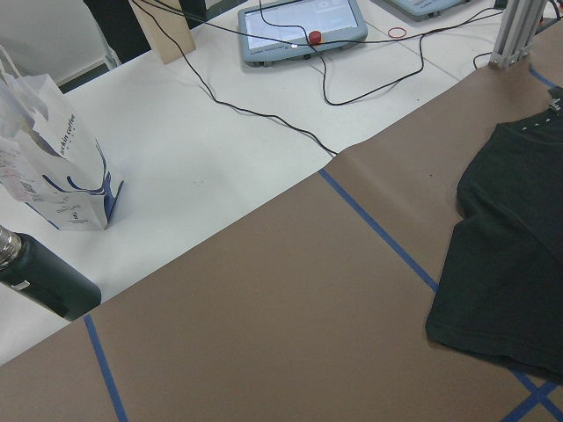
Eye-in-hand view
depth from camera for pixel (222, 131)
In centimeters, please.
about 88.2 cm
From where this photo was taken, how far away is pixel (32, 40) in centimeters?
about 194.2 cm
Distance to pixel (340, 40) exceeds distance to pixel (337, 368) by how much in centimeters?
about 45.7 cm
Pixel (139, 94) is how far from the camera in centimeters?
about 99.4 cm
camera to pixel (304, 32) distance pls
In centimeters, please.
about 97.6 cm
Length of the straight line joining pixel (304, 32) and pixel (340, 40) in centimeters?
about 9.5 cm
